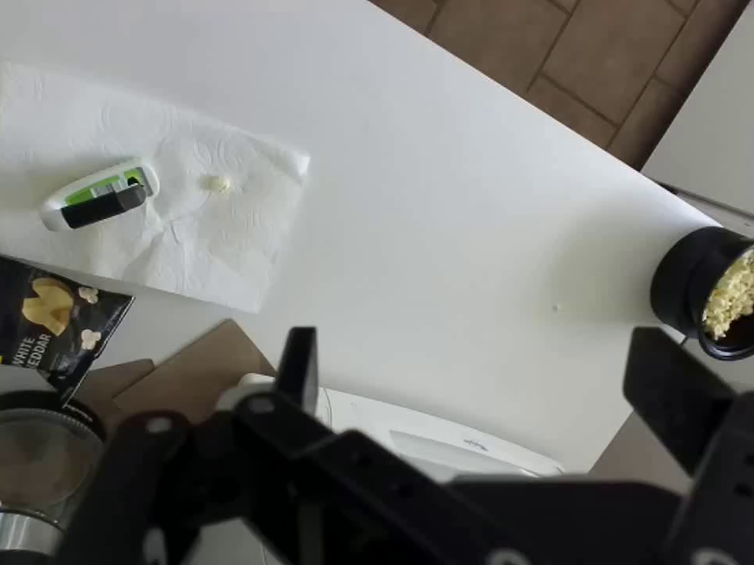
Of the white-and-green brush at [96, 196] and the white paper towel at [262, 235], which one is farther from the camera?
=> the white paper towel
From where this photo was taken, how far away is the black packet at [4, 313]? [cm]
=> 52.9 centimeters
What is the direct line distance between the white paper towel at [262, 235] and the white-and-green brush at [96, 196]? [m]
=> 0.166 meters
